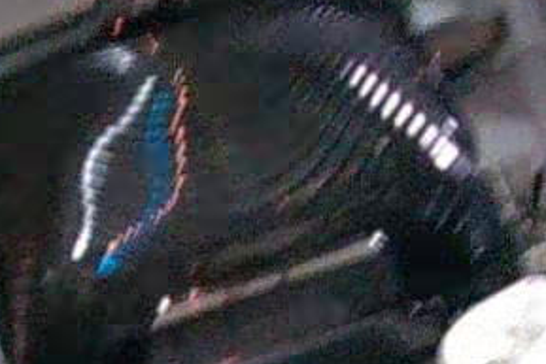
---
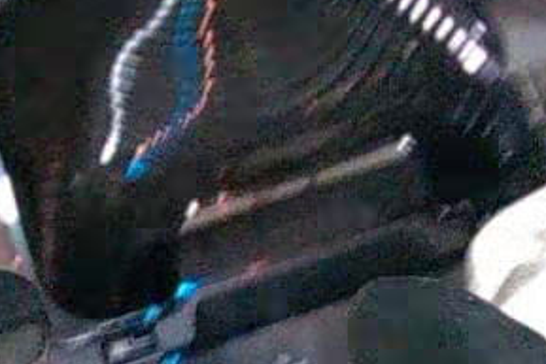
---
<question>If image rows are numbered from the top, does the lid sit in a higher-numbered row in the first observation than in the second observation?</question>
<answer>Yes</answer>
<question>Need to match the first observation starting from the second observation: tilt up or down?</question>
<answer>Up</answer>
